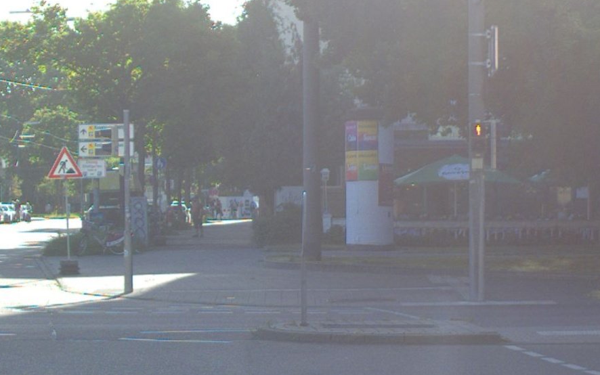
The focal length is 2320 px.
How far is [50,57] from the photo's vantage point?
7902cm

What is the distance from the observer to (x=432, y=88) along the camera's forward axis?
45.6m

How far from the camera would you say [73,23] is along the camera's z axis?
79050 mm

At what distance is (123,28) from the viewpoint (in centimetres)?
7731
